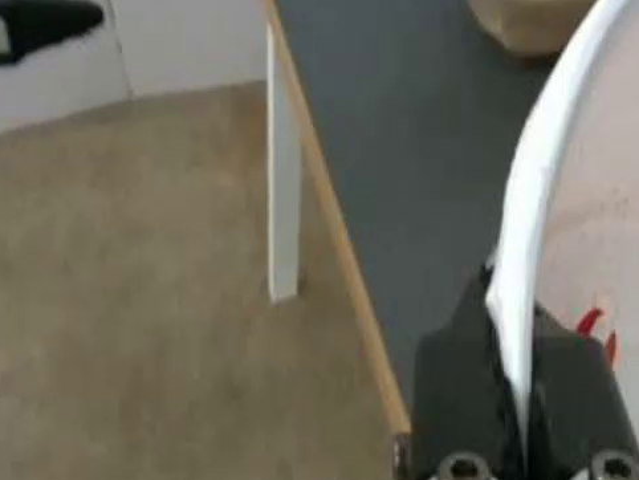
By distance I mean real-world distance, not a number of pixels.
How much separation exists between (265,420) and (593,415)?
107.4cm

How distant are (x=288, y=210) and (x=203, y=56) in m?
0.476

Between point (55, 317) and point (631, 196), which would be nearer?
point (631, 196)

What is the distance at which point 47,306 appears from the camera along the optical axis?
1.265 m

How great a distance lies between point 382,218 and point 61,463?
0.883 m

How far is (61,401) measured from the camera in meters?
1.173

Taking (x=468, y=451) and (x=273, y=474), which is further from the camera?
(x=273, y=474)

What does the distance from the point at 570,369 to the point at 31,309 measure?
1.289 meters

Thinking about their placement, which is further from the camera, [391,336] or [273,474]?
[273,474]

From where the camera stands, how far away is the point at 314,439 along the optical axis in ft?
3.654

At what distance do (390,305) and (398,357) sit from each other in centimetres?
2.8

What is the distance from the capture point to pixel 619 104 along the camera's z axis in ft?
0.528

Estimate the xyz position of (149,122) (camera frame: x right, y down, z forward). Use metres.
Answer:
(-0.349, -0.181, 1.472)

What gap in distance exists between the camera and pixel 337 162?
17.33 inches

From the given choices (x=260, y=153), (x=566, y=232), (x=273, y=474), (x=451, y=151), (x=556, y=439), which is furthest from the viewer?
(x=260, y=153)

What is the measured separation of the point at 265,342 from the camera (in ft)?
3.976

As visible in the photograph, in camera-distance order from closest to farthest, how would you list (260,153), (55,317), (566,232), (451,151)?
(566,232) < (451,151) < (55,317) < (260,153)

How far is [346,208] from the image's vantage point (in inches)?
16.56

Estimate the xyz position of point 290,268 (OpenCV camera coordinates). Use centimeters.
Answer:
(-4.7, 4.1, 120.9)

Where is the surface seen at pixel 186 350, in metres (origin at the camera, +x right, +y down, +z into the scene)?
(-0.232, 0.152, 1.208)

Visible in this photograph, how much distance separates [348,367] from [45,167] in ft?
2.277

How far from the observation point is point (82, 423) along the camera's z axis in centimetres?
114.9

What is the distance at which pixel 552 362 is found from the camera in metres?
0.102
